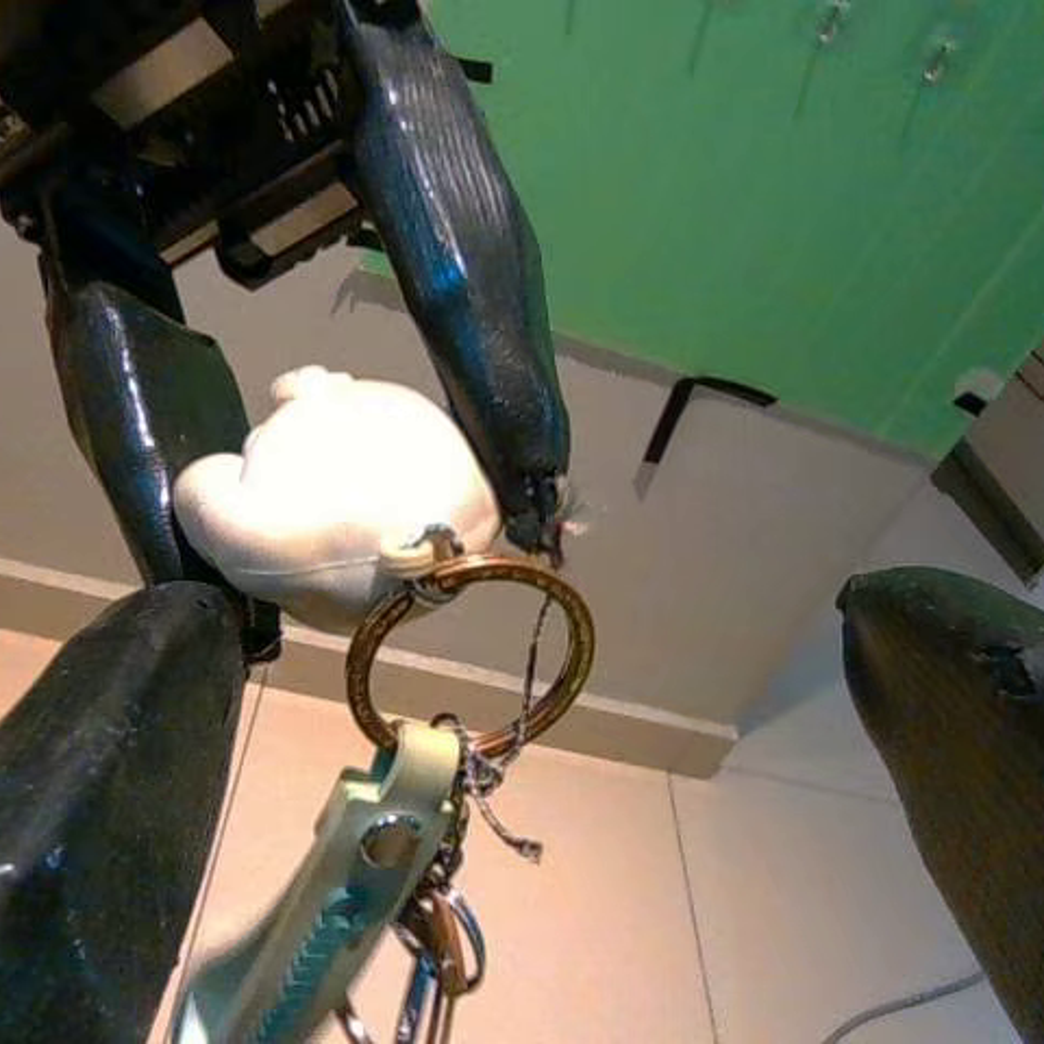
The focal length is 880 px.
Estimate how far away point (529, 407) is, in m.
0.111
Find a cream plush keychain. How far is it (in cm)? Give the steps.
Pixel: (314, 520)
Opposite edges: (251, 594), (439, 406)
Span in the image = √((439 − 251)² + (594 − 406)²) = 266 px
Physical span ≈ 3.2 cm
Distance from the camera = focal length × physical span ÷ span in the image = 880 × 3.2 ÷ 266 = 10.6 cm
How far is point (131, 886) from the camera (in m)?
0.070
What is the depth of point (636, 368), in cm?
83.5
